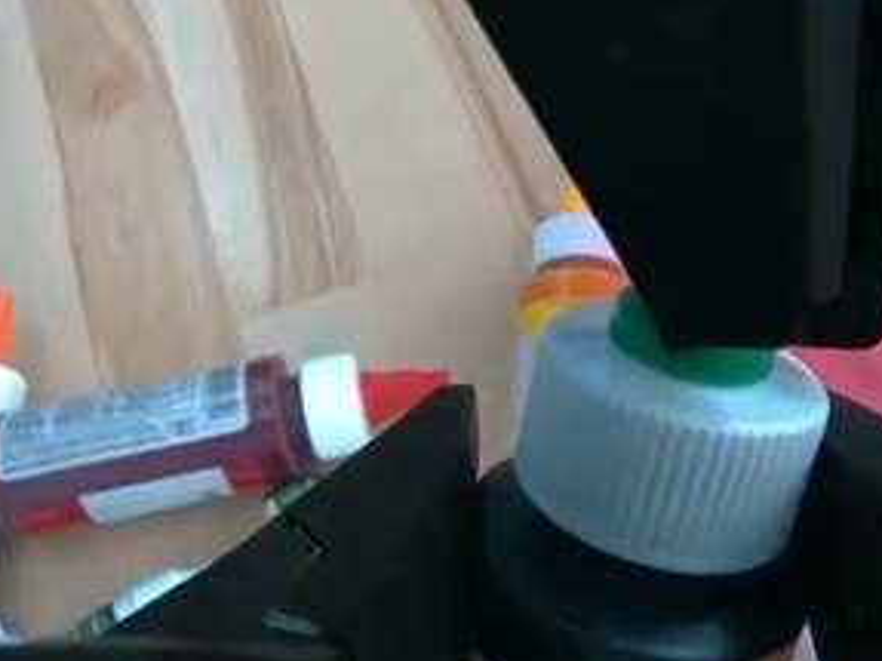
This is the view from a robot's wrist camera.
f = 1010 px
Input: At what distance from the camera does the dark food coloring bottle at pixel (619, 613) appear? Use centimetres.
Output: About 8.5 centimetres.
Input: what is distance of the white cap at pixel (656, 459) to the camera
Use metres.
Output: The camera is 0.083 metres from the white cap at pixel (656, 459).
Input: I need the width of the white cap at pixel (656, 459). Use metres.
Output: 0.026 metres or so.
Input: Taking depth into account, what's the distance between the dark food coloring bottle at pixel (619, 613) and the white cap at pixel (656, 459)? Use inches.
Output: Estimated: 0.5 inches.
